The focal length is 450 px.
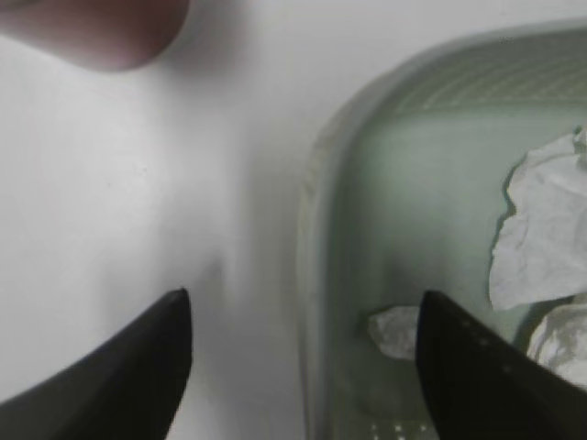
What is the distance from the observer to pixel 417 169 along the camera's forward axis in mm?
158

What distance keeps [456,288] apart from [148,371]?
0.125 metres

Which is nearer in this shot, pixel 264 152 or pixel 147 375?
pixel 147 375

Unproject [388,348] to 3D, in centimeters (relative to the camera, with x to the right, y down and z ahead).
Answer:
(3.6, 5.5, 17.4)

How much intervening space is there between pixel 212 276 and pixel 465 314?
0.317 feet

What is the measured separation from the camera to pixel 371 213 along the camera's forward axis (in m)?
0.167

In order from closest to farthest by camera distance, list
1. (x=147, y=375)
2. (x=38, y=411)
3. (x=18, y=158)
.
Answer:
(x=38, y=411) < (x=147, y=375) < (x=18, y=158)

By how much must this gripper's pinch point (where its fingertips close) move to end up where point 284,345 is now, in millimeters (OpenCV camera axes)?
(-6, 21, 61)

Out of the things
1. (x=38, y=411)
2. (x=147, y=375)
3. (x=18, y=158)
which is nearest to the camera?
(x=38, y=411)

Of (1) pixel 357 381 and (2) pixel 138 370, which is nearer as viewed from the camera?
(2) pixel 138 370

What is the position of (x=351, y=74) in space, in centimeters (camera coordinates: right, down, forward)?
(2.1, -4.7, 16.3)

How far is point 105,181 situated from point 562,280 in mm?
167

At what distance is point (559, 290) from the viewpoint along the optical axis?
0.166 metres

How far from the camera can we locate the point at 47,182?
15.2cm

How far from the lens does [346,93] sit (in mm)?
164

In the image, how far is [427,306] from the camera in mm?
110

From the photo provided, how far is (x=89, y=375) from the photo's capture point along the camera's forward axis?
0.079m

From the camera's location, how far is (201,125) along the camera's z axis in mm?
157

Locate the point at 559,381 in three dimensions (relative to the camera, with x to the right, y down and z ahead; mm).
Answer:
(46, 30, 78)

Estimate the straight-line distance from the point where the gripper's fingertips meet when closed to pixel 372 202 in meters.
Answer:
0.061

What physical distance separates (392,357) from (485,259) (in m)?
0.051

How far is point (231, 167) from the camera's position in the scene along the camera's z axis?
0.162 m

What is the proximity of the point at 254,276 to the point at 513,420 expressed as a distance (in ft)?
0.371

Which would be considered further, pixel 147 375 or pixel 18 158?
pixel 18 158

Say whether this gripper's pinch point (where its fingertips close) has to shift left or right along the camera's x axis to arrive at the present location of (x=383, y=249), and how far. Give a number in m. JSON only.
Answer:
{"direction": "right", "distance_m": 0.032}

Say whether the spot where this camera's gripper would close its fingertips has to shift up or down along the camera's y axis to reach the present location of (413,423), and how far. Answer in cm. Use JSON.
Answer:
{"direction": "down", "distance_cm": 4.8}

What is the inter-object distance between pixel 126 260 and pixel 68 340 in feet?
0.119
